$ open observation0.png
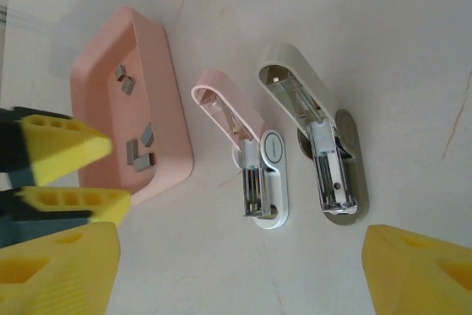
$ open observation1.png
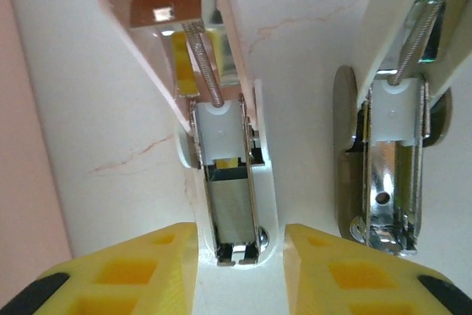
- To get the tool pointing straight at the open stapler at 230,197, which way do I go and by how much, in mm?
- 3 mm to the left, then 3 mm up
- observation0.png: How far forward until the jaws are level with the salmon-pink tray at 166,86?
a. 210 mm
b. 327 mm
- a
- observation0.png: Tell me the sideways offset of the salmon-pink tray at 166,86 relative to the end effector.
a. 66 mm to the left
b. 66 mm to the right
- a
